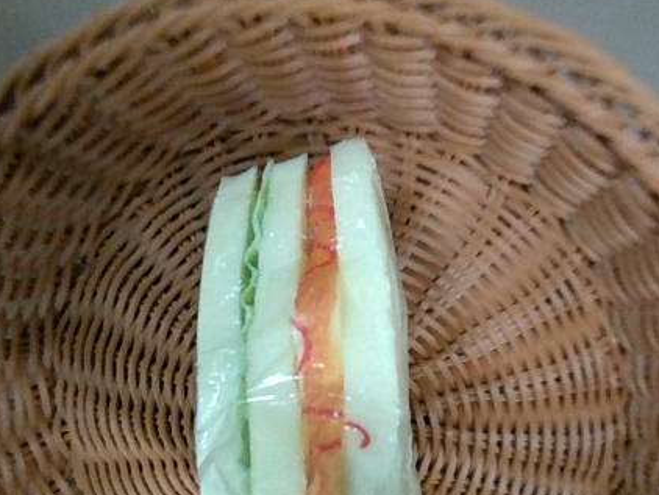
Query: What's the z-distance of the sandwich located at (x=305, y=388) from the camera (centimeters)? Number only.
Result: 12.8
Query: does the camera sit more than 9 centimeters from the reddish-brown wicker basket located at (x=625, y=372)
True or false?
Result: True.
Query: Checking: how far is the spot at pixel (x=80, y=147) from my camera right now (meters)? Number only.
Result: 0.204
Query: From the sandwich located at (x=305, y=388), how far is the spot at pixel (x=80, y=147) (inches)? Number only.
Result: 4.8
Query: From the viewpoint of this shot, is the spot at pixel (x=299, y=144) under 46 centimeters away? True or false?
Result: True.
